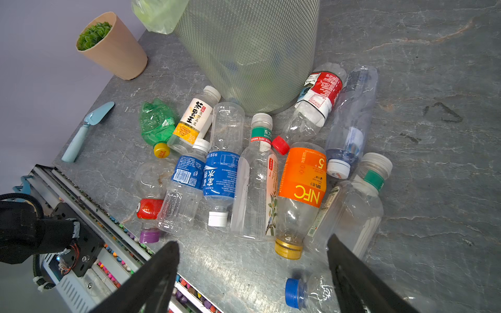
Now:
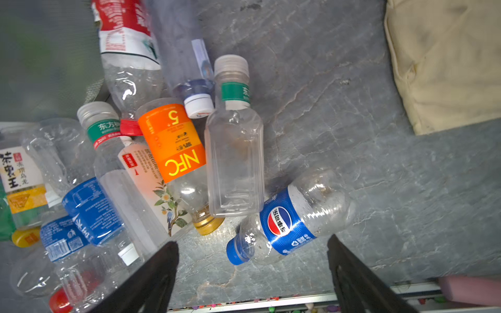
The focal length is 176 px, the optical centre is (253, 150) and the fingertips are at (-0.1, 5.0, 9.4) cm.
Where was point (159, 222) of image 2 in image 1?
[264, 219]
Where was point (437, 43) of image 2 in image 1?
out of view
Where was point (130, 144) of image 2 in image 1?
[274, 154]
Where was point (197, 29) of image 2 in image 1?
[365, 126]
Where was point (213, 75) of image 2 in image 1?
[359, 158]
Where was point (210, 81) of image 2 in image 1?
[356, 159]
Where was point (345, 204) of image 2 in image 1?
out of view
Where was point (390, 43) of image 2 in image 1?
out of view
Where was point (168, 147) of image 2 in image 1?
[306, 178]
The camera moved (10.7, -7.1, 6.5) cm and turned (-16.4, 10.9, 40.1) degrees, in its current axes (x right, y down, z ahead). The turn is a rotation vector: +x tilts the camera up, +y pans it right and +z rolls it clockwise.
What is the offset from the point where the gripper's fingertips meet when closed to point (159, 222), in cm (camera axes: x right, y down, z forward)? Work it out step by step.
Same point in image 1: (264, 219)
Lens distortion: small
Without the rotation = (264, 219) rotated by (16.4, -10.9, -40.1) degrees = (256, 158)
Disparity in x = 256 - 159 = 97 px
Pixels from centre = 256 - 253 = 3 px
Depth = (focal length × move right - pixels from centre × move ahead) / disparity = (176 × 10.7 - 3 × 6.5) / 97 = (1883.2 - 19.5) / 97 = 1863.7 / 97 = 19.2 cm
Right of the camera ≈ -10.3 cm
Down from the camera ≈ 7.4 cm
Offset = (right, down, depth) - fingertips = (-10.3, 7.4, 19.2) - (-0.1, 5.0, 9.4) = (-10.2, 2.4, 9.8) cm
Between the fingers? no
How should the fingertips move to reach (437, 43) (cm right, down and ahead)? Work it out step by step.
Same point in image 1: out of view, so can't triangulate
Depth ≈ 17.3 cm
Right of the camera ≈ 18.2 cm
Down from the camera ≈ -9.9 cm
Offset = (right, down, depth) - fingertips = (18.2, -9.9, 17.3) - (-0.1, 5.0, 9.4) = (18.3, -14.9, 7.9) cm
Between the fingers? no
